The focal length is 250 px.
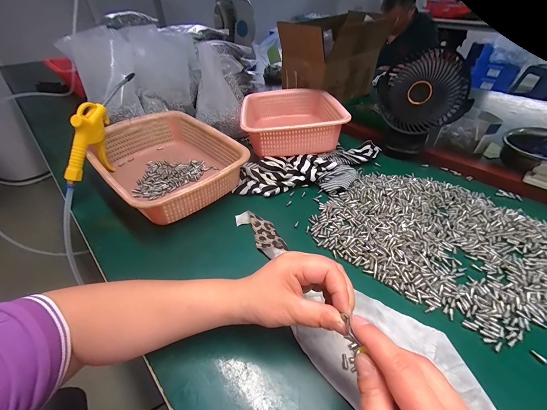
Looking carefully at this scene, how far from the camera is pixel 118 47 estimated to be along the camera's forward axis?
58.7cm

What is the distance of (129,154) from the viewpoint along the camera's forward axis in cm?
55.5

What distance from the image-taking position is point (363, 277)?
335mm

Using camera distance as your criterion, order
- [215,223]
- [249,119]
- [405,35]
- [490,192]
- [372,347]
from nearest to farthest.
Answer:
1. [372,347]
2. [215,223]
3. [490,192]
4. [249,119]
5. [405,35]

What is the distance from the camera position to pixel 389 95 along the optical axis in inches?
20.67

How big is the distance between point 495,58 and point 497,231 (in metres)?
2.465

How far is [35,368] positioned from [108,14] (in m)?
1.618

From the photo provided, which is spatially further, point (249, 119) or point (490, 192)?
point (249, 119)

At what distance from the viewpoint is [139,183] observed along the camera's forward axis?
1.604 feet

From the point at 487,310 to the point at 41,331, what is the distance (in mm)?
467

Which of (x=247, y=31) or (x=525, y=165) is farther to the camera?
(x=247, y=31)

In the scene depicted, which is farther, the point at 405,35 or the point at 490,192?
the point at 405,35

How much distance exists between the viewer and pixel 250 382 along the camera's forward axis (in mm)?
246

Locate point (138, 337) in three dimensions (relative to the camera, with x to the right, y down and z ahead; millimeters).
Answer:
(-135, 133, 248)

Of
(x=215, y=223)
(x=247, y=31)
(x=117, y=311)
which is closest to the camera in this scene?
(x=117, y=311)

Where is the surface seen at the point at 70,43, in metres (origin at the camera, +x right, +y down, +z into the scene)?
(-0.637, -0.507, 0.775)

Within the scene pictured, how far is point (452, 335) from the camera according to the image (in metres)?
0.280

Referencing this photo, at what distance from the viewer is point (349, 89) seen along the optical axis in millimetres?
782

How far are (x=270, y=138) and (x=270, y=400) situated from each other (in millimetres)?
396

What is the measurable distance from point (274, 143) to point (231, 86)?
1.135 ft

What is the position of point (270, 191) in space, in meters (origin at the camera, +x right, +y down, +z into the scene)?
(-0.006, -0.024, 0.461)

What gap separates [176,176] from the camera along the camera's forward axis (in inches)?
19.67

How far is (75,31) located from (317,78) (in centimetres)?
69.3
